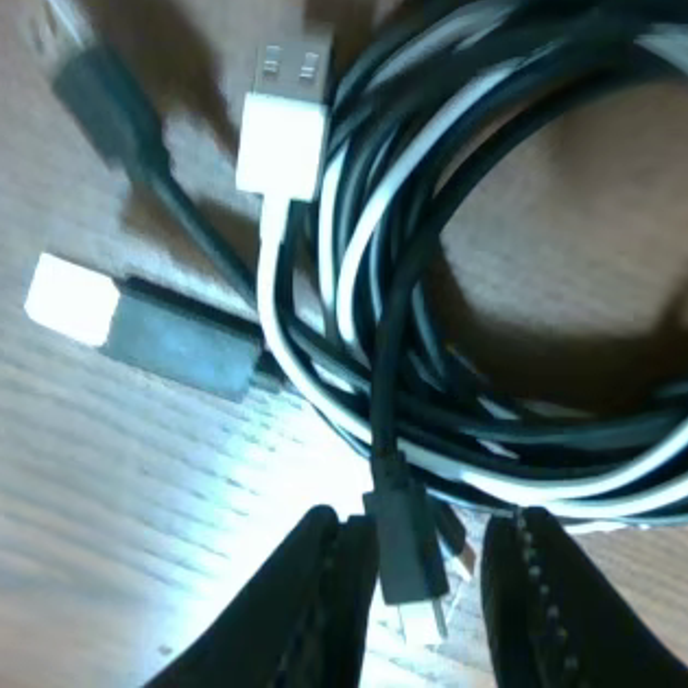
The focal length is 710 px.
1. How long is the small connector seen at <285, 101>, as best you can tell?
Options: 0.5 cm | 0.9 cm | 2.5 cm | 1.5 cm
2.5 cm
2. Ignore everything else; how wide is the small connector seen at <285, 101>?
1.3 cm
